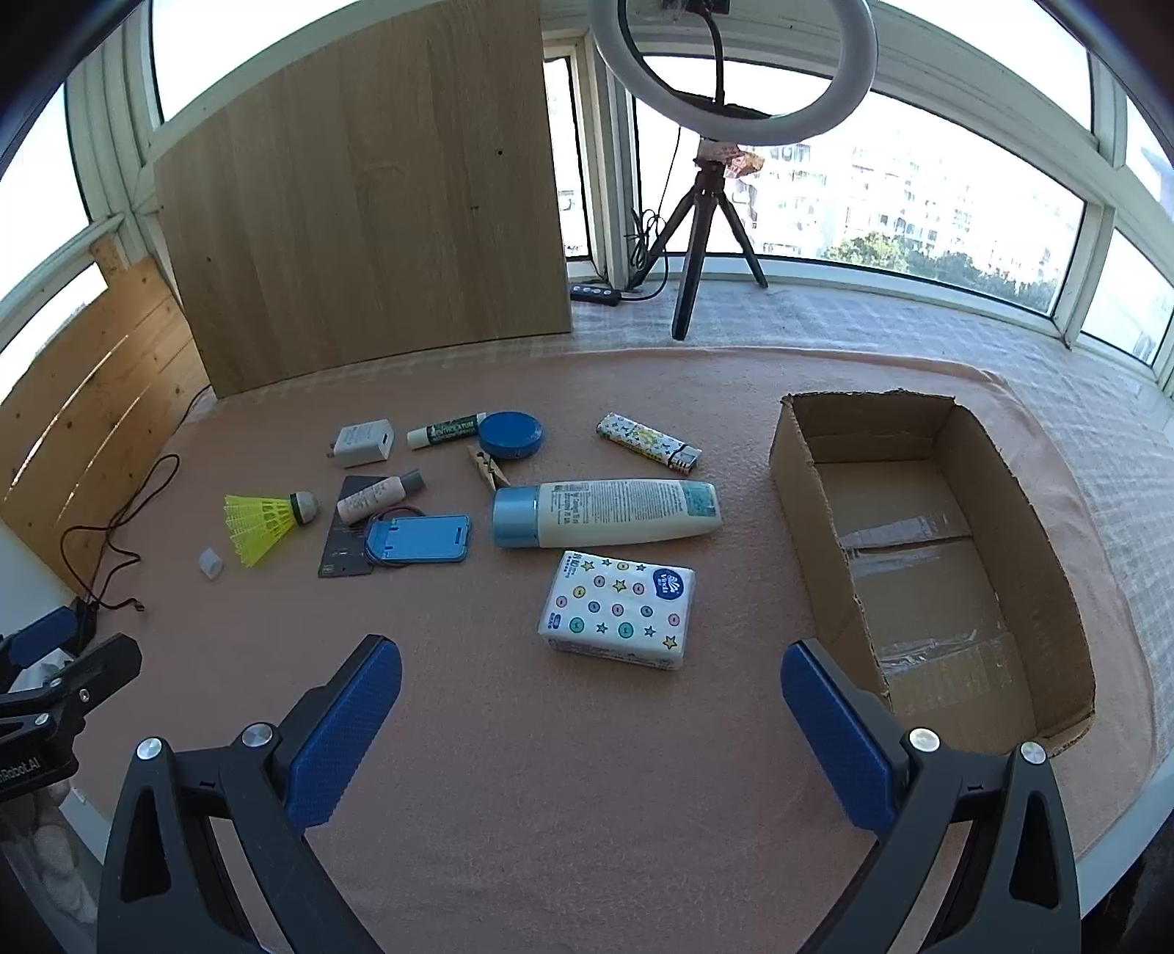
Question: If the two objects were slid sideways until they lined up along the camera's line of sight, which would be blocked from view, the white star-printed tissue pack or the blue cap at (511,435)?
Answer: The blue cap

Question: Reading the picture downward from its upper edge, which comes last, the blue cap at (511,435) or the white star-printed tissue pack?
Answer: The white star-printed tissue pack

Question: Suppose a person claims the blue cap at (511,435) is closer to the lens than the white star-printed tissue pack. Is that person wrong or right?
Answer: Wrong

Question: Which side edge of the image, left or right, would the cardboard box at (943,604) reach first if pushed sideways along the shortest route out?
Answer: Right

